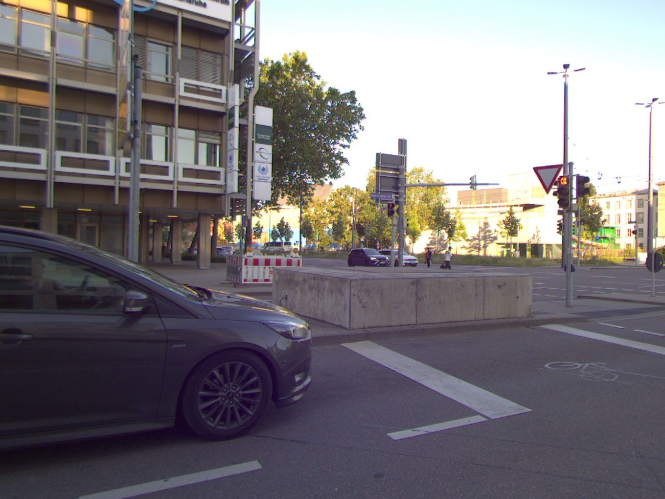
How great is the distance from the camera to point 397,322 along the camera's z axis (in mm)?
7633

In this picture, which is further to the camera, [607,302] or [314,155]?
[314,155]

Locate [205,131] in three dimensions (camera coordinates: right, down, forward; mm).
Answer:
(-6557, -5911, 25739)

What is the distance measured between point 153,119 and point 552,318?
70.8 ft

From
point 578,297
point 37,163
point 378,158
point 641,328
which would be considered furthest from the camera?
point 378,158

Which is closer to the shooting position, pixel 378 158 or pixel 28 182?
pixel 28 182

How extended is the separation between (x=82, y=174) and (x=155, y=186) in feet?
10.0

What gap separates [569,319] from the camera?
8.98 meters

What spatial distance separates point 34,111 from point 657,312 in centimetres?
2606

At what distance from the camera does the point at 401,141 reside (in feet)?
91.1

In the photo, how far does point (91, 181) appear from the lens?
22.9 meters

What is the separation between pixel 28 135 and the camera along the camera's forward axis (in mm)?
27749

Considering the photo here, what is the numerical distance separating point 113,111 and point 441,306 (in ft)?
22.1

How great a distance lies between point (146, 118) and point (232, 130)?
4.22 meters

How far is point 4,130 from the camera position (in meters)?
27.2

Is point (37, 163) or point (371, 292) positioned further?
point (37, 163)

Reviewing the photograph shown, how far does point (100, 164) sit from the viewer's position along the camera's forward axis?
76.5 feet

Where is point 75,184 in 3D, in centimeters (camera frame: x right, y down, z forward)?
(-1157, -286, 2290)

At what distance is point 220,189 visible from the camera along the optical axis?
2499 centimetres

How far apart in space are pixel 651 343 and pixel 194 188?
2132 cm

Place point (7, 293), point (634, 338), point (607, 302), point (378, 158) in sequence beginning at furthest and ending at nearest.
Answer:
point (378, 158), point (607, 302), point (634, 338), point (7, 293)

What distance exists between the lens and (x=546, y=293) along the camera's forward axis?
15.3 metres

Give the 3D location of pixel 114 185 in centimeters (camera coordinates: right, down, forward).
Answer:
(-980, -281, 2279)
